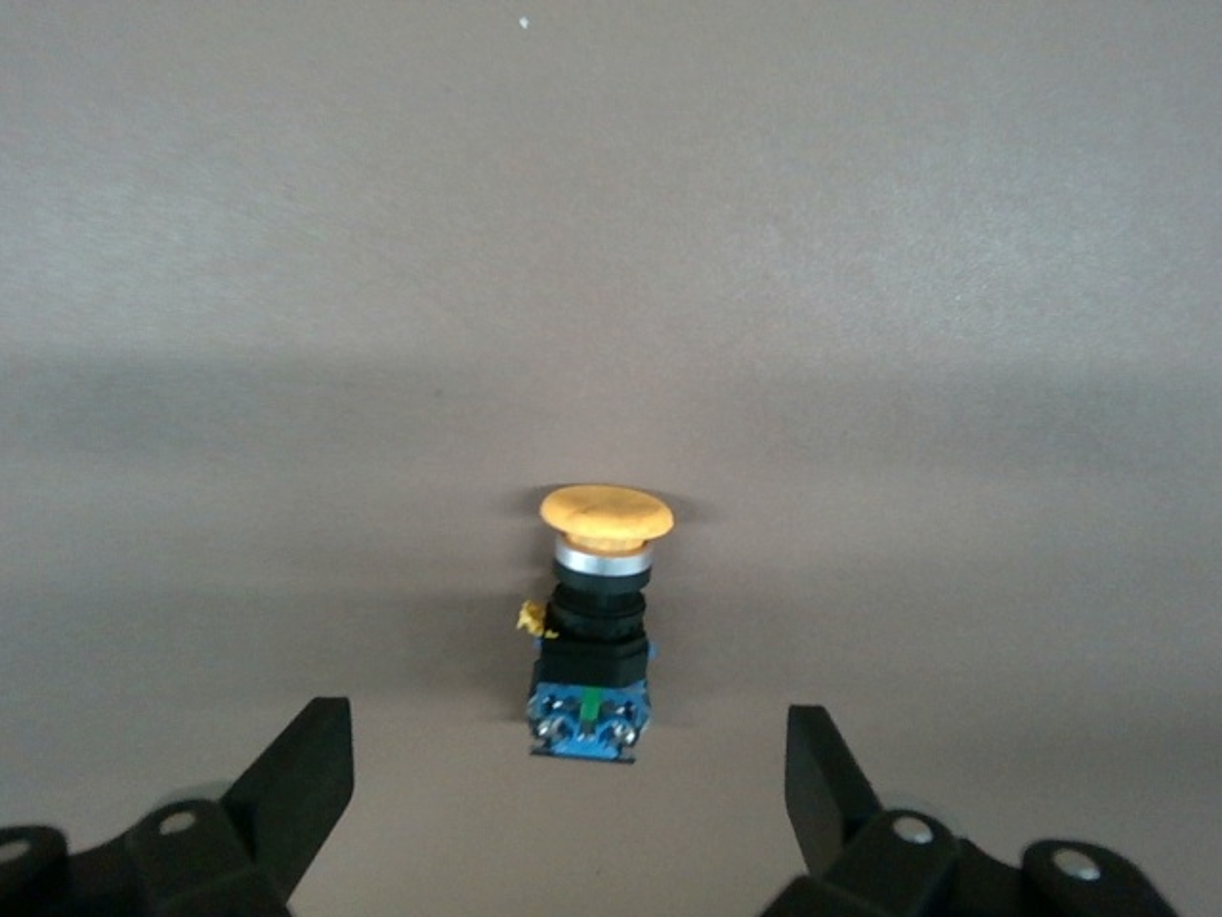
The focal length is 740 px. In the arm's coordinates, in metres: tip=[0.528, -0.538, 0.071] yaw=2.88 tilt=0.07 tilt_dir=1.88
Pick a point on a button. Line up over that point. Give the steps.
Button: at (596, 619)
Where the gripper would land: (574, 655)
Gap right in the picture ≈ 0.006 m
Gap up in the picture ≈ 0.011 m
Picture right, in the arm's axes = (cos(yaw), sin(yaw)) = (cos(2.88), sin(2.88)) = (-0.966, 0.259)
Picture up, in the arm's axes = (-sin(yaw), cos(yaw)) = (-0.259, -0.966)
Move = gap right × picture right + gap up × picture up = 0.006 × (-0.966, 0.259) + 0.011 × (-0.259, -0.966) = (-0.009, -0.009) m
New position = tip + move = (0.528, -0.538) + (-0.009, -0.009) = (0.519, -0.547) m
Distance to move = √((-0.009)² + (-0.009)²) = 0.013 m
Lined up before moving (within 0.02 m)? 0.013 < 0.02, so yes
